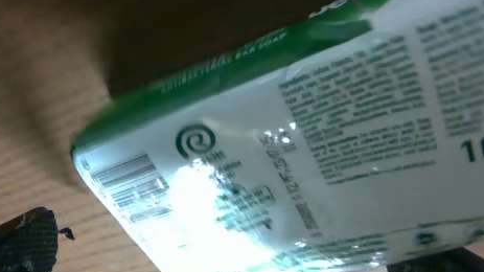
To center on the green-and-white packet, the arm must translate right.
To bring the jaws onto the green-and-white packet vertically in the wrist view, the gripper should travel 0.039 m up.
Looking through the camera, the green-and-white packet is about 0.062 m away.
